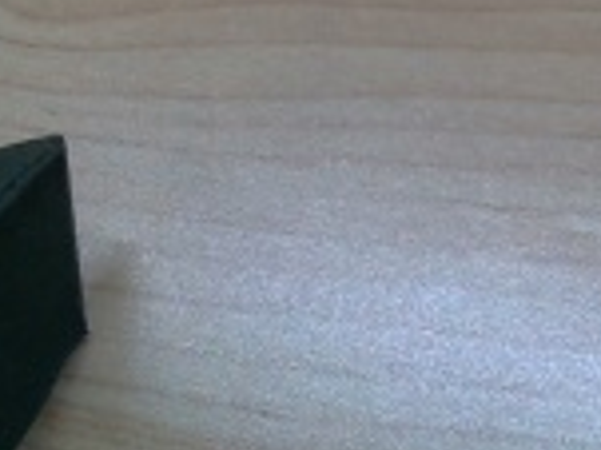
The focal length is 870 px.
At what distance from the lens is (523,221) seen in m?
0.107

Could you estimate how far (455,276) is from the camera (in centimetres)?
10.5

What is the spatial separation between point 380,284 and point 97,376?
3.4 centimetres

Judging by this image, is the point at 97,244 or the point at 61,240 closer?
the point at 61,240

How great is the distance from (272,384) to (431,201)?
30 millimetres

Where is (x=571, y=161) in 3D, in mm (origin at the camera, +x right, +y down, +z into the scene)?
(35, -8, 109)

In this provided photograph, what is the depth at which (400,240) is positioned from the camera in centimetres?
10.7

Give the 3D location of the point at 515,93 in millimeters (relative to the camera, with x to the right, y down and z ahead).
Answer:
(29, -18, 113)

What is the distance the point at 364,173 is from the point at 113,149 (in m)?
0.033

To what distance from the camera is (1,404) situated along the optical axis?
76mm

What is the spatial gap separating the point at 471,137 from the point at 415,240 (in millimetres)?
16

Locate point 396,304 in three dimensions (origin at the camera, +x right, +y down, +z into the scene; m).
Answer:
(0.012, 0.009, 0.104)

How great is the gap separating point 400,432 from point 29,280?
0.044 metres

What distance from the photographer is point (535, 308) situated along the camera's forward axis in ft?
0.337

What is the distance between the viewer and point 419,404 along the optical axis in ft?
0.327

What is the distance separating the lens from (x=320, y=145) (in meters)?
0.113

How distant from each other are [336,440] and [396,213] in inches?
1.11

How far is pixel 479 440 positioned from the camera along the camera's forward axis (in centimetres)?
9.8

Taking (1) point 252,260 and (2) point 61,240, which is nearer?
(2) point 61,240

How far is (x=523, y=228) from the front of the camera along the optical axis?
0.349 ft
